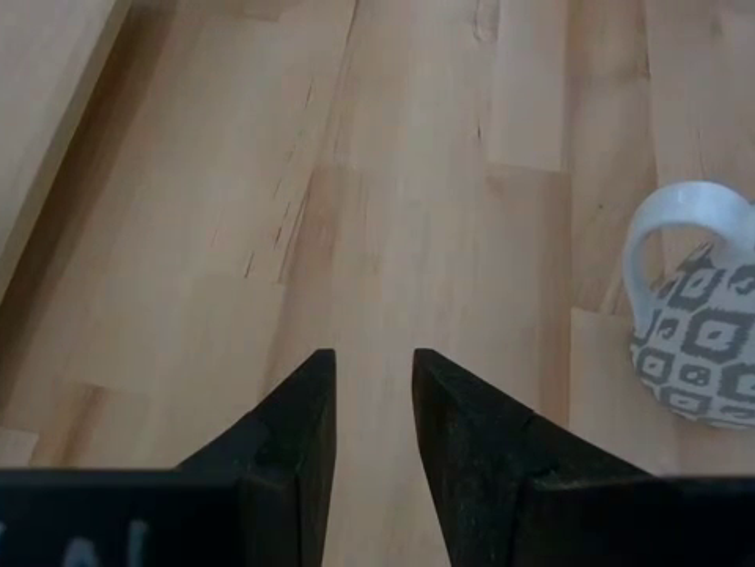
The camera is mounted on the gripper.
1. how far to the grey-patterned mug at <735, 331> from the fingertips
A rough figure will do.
approx. 13 centimetres
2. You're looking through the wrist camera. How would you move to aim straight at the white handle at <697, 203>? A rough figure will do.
10 centimetres to the right / 3 centimetres up
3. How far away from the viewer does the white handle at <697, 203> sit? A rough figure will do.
approx. 16 centimetres
